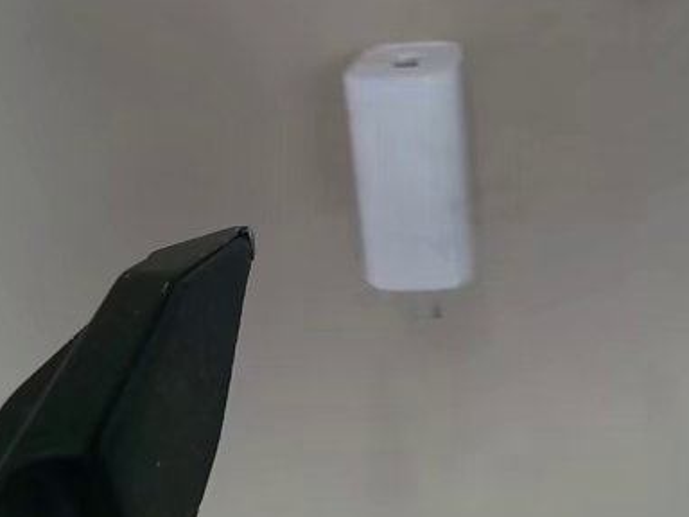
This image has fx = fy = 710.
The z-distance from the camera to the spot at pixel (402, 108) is 0.13 m.
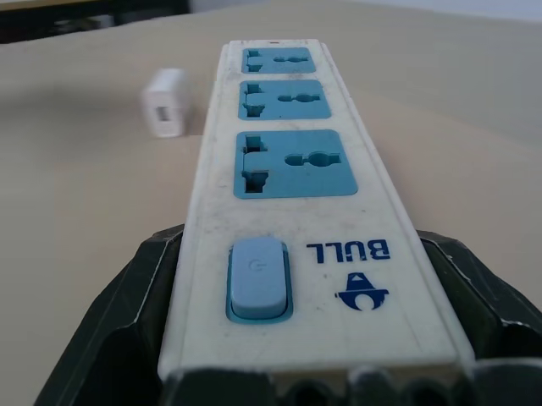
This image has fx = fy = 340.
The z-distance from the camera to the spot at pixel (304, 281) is 0.07 m.
